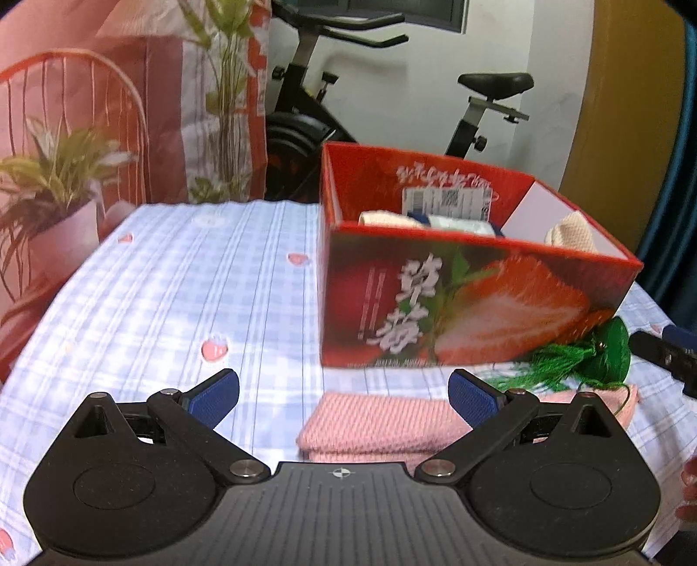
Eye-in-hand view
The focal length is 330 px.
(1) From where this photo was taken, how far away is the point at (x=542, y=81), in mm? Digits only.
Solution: 809
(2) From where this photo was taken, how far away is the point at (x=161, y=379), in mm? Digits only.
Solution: 233
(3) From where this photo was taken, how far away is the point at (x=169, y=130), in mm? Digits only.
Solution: 521
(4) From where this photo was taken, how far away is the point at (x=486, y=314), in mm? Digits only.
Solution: 234
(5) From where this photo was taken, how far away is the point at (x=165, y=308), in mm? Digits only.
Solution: 296
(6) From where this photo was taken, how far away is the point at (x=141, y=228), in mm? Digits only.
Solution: 421
